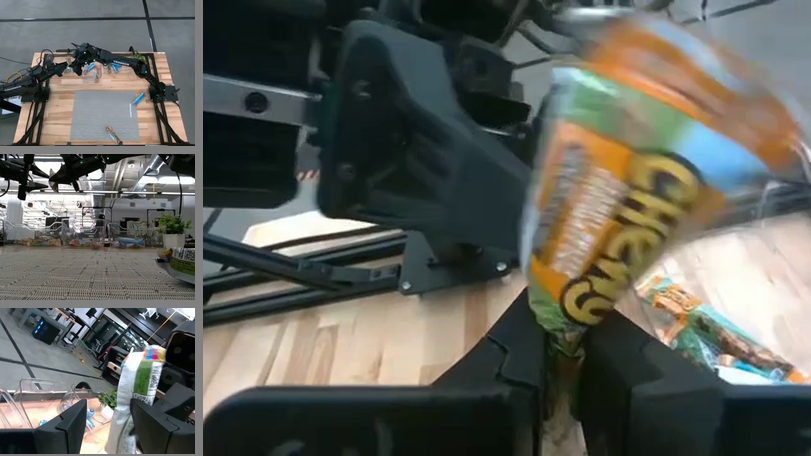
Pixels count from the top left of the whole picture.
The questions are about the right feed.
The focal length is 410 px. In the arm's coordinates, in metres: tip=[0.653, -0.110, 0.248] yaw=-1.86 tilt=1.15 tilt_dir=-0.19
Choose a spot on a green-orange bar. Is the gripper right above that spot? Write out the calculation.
Green-orange bar: at (639, 222)
Going straight down, the gripper lands at: (553, 298)
Gap right in the picture ≈ 0.020 m
Gap up in the picture ≈ -0.012 m (measured in the arm's xy plane; from this camera angle, the point appears above the landing spot)
Picture right, in the arm's axes = (cos(yaw), sin(yaw)) = (cos(-1.86), sin(-1.86)) = (-0.285, -0.958)
Picture up, in the arm's axes = (-sin(yaw), cos(yaw)) = (0.958, -0.285)
Move = gap right × picture right + gap up × picture up = 0.020 × (-0.285, -0.958) + (-0.012) × (0.958, -0.285) = (-0.017, -0.016) m
New position = tip + move = (0.653, -0.110) + (-0.017, -0.016) = (0.636, -0.126) m
Distance to move = √((-0.017)² + (-0.016)²) = 0.023 m
Lined up (within 0.02 m)? 0.023 ≥ 0.02, so no
